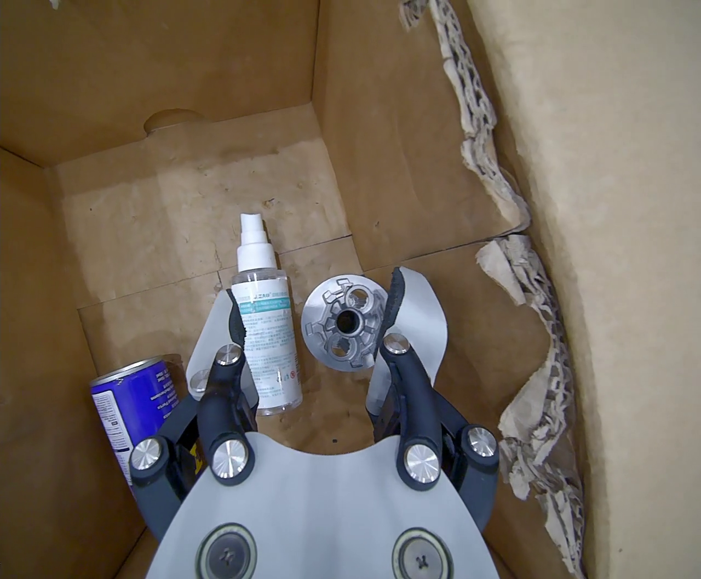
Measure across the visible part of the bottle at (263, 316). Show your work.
Physical size: about 13.3 cm
Endpoints: (249, 214), (277, 413)
Apparent size = sqrt((277 - 249)^2 + (413 - 214)^2) = 201 px
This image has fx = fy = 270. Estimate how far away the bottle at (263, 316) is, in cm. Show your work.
Depth = focal length * physical size / apparent size = 270 * 13.3 / 201 = 17.9 cm
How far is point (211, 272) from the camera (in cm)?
20.2
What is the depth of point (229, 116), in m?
0.197
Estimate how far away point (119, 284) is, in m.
0.197
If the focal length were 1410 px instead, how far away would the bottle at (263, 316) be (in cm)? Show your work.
Depth = focal length * physical size / apparent size = 1410 * 13.3 / 201 = 93.3 cm
